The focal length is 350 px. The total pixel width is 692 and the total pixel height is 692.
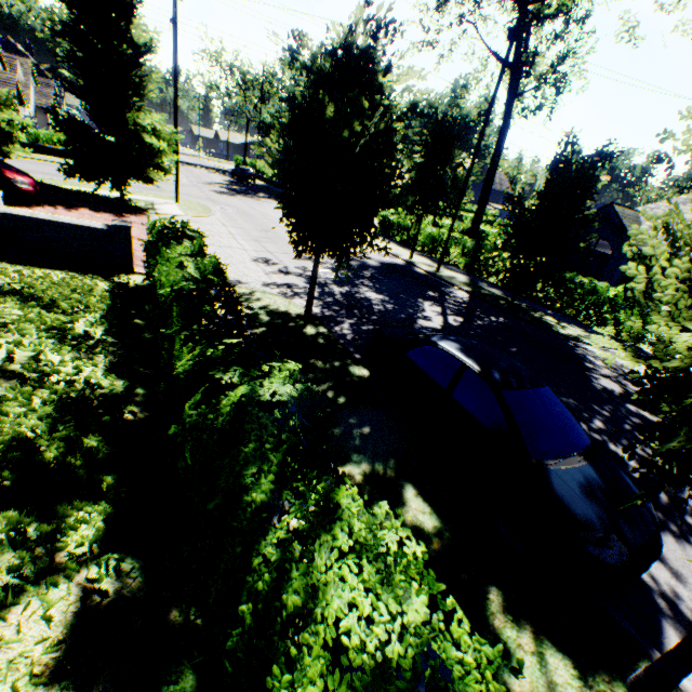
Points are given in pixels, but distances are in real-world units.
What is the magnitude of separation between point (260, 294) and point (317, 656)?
370 inches

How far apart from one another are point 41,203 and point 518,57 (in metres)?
23.7

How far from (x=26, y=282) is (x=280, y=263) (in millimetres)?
8442

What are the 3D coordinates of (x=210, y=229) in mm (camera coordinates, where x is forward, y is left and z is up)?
(16641, 6526, 5590)

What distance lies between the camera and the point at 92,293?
7355 mm

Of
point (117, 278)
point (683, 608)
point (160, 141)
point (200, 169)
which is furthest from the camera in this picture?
point (200, 169)

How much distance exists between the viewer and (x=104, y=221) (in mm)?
13375

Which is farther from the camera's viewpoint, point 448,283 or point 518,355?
point 448,283

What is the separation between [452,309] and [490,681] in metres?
12.4

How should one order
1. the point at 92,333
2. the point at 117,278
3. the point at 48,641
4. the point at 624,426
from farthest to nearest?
1. the point at 117,278
2. the point at 624,426
3. the point at 92,333
4. the point at 48,641

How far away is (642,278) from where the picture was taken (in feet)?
9.08

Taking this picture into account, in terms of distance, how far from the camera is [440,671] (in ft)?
10.1

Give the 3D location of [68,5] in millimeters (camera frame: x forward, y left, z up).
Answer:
(13695, 10978, 13460)

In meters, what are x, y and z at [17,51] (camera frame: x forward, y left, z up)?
(52.94, 50.21, 45.08)

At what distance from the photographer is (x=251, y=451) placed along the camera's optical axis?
2.73m

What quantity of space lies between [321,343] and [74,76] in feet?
59.4

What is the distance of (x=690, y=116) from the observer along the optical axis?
235 centimetres

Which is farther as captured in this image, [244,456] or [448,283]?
[448,283]

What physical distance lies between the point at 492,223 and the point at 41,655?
64123mm

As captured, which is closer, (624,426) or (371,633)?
(371,633)

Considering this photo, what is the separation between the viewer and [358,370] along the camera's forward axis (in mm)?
7492

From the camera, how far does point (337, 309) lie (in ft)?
35.2

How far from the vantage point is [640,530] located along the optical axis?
12.8 ft
